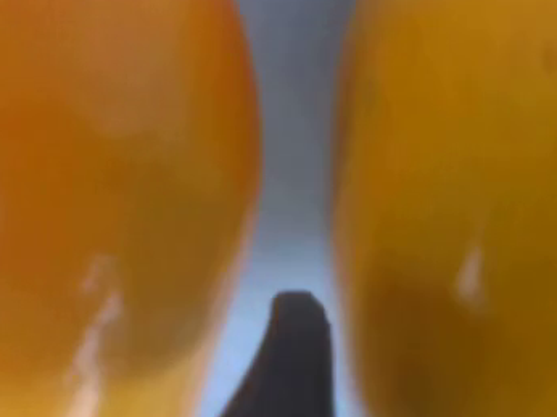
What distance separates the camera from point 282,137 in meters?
0.183

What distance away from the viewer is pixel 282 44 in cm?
17.8

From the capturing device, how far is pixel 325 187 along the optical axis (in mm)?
187

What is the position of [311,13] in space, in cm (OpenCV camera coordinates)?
(0.6, -3.5, 17.7)

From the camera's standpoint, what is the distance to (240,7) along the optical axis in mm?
175

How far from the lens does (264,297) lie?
19.2 cm

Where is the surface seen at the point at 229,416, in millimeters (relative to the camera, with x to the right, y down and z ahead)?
(-4, 18, 87)

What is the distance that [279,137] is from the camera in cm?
18.3

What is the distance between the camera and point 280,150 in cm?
18.4

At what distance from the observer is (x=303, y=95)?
0.181m

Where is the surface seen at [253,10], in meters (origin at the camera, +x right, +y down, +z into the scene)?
(-0.005, -0.036, 0.176)

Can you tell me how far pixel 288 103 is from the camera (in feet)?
0.595
